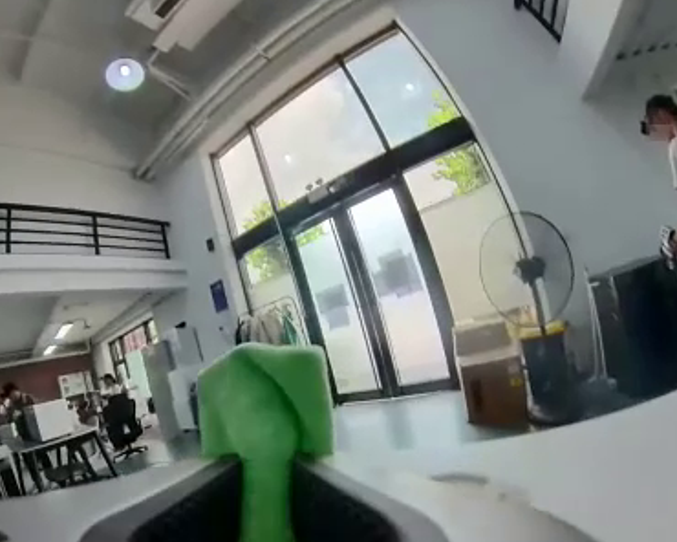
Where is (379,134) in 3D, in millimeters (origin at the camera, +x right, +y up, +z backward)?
(541, 1651, -3345)

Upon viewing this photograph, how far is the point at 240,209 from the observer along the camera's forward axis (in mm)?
4134

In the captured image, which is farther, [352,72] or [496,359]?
[352,72]

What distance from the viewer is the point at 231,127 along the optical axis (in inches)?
158.48

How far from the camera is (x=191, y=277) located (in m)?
4.03

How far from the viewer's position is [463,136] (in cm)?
296.8

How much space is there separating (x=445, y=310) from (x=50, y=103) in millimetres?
6375

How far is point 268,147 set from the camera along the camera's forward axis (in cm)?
402.2

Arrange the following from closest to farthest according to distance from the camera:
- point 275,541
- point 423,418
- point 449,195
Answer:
point 275,541, point 423,418, point 449,195

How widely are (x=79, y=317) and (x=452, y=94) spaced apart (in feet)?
21.08

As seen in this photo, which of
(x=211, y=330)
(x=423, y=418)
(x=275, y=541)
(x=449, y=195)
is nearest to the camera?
(x=275, y=541)

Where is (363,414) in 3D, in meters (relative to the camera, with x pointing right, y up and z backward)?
(0.332, -1.577, -2.867)

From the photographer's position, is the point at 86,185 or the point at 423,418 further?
the point at 86,185

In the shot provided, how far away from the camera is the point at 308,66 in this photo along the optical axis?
3.61 meters

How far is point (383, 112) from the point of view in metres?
3.35

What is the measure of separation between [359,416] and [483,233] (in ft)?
7.74

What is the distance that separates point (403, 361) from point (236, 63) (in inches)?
178.20

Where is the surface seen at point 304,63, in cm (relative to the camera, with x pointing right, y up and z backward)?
(-32.6, 294.4, -353.4)

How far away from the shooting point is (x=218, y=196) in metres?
4.16

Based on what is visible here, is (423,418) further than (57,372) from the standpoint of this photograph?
No

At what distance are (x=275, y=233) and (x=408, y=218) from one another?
1.78m

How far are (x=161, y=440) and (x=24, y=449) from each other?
2.71 metres

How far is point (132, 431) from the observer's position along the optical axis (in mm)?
2858
